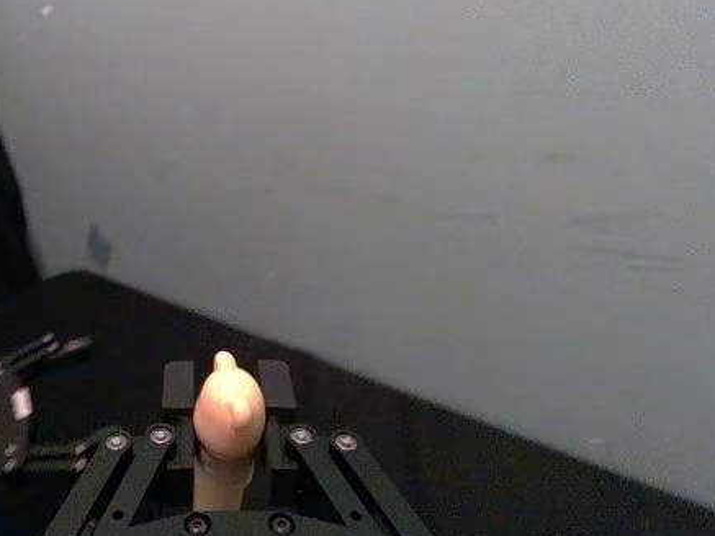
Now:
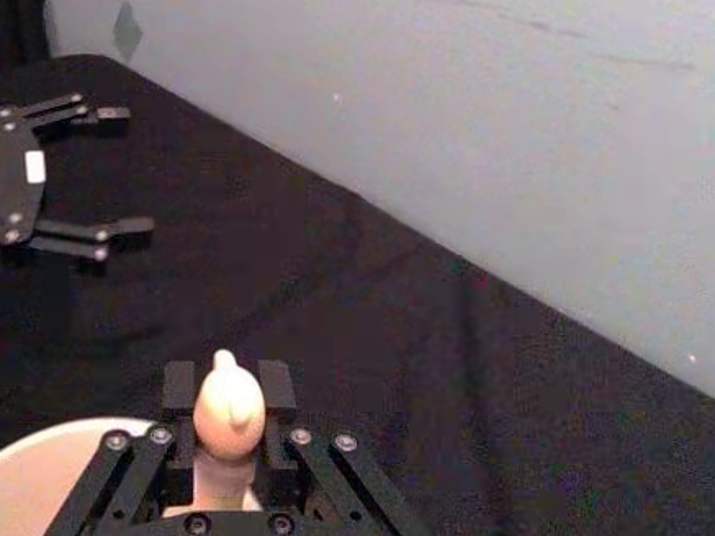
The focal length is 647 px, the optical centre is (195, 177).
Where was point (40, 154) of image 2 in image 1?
[25, 390]
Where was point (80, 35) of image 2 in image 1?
[62, 255]
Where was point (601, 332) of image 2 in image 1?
[519, 433]
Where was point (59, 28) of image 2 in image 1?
[43, 252]
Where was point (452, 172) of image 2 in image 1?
[369, 321]
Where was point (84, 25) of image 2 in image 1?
[63, 246]
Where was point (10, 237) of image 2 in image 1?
[8, 467]
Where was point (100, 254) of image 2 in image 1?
[78, 463]
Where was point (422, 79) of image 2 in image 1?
[324, 252]
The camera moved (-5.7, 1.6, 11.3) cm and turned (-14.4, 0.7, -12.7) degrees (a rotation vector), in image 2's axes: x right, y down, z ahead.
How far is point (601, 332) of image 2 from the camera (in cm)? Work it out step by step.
In image 1: (519, 433)
Lens distortion: small
Corrected for the turn = (519, 433) rotated by (14.4, -0.7, 12.7) degrees = (444, 316)
Shift in x = 444 - 601 = -157 px
Pixels from centre = 444 - 195 = 249 px
Depth = (focal length * move right - pixels from centre * move ahead) / shift = (647 * (-5.7) - 249 * 11.3) / (-157) = (-3687.9 - 2813.7) / (-157) = -6501.6 / (-157) = 41.4 cm
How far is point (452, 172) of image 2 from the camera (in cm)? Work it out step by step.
In image 1: (369, 321)
Lens distortion: small
Corrected for the turn = (369, 321) rotated by (14.4, -0.7, 12.7) degrees = (338, 190)
Shift in x = 338 - 452 = -114 px
Pixels from centre = 338 - 195 = 143 px
Depth = (focal length * move right - pixels from centre * move ahead) / shift = (647 * (-5.7) - 143 * 11.3) / (-114) = (-3687.9 - 1615.9) / (-114) = -5303.8 / (-114) = 46.5 cm
